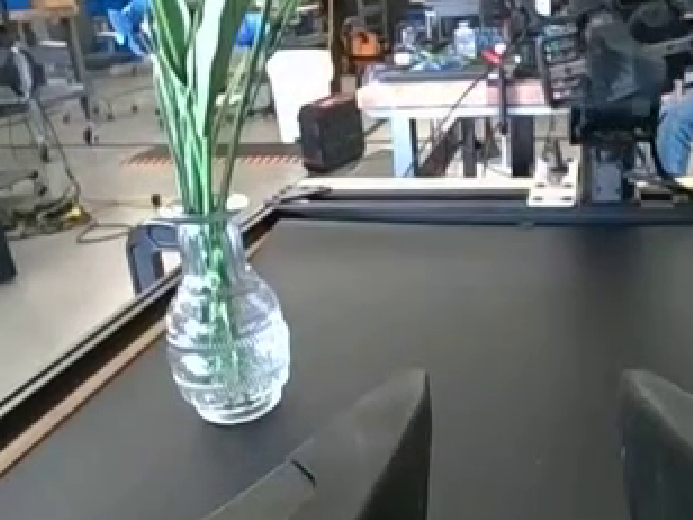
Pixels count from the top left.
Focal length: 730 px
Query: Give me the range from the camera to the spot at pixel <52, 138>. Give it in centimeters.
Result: 513.1 centimeters
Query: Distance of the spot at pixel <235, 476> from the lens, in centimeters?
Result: 41.3 centimeters
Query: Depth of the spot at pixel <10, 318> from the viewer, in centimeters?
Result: 298.5 centimeters
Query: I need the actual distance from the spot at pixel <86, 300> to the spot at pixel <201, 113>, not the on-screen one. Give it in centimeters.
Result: 285.4 centimeters
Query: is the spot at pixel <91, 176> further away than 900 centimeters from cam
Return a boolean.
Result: false
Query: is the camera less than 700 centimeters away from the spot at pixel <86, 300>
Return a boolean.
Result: true
